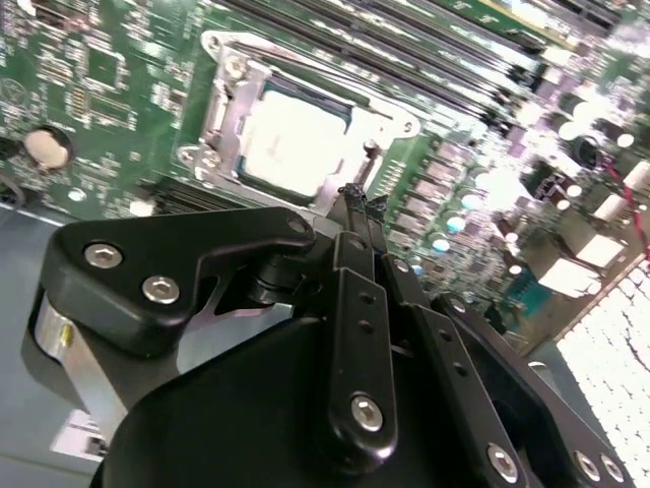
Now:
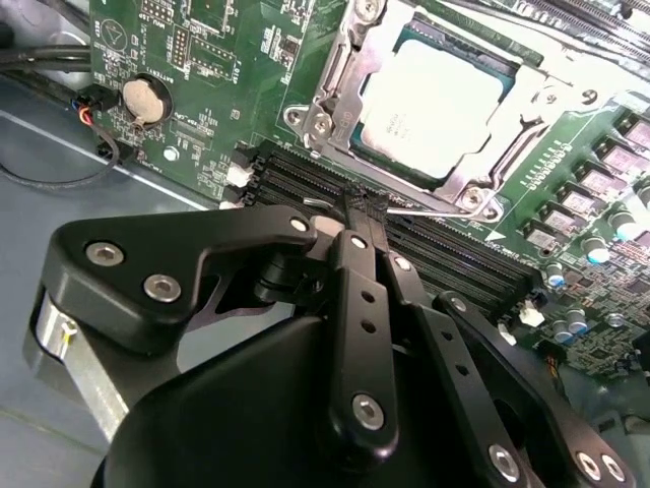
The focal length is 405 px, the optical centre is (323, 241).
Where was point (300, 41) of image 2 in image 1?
[184, 93]
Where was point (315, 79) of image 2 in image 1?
[199, 123]
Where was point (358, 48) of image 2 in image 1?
[232, 98]
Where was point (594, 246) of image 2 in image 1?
[437, 238]
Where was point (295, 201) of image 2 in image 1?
hidden
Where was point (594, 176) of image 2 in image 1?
[423, 184]
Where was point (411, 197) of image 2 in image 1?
hidden
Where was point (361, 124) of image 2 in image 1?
[242, 157]
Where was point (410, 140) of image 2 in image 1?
[283, 167]
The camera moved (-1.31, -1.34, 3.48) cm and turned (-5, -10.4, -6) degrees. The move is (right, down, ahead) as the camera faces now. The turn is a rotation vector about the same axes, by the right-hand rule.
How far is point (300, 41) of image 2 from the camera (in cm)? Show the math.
Match in image 1: (184, 93)
Lens distortion: small
With the camera's turn undone = (184, 93) rotated by (5, 10.4, 6) degrees = (276, 49)
Disparity in x = 276 - 300 = -24 px
Pixels from centre = 276 - 323 = -47 px
Depth = (focal length * move right - pixels from centre * move ahead) / disparity = (405 * (-1.31) - (-47) * 3.48) / (-24) = (-530.55 - (-163.56)) / (-24) = -366.99 / (-24) = 15.3 cm
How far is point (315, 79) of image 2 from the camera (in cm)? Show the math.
Match in image 1: (199, 123)
Lens distortion: small
With the camera's turn undone = (199, 123) rotated by (5, 10.4, 6) degrees = (288, 80)
Disparity in x = 288 - 315 = -27 px
Pixels from centre = 288 - 323 = -35 px
Depth = (focal length * move right - pixels from centre * move ahead) / disparity = (405 * (-1.31) - (-35) * 3.48) / (-27) = (-530.55 - (-121.8)) / (-27) = -408.75 / (-27) = 15.1 cm
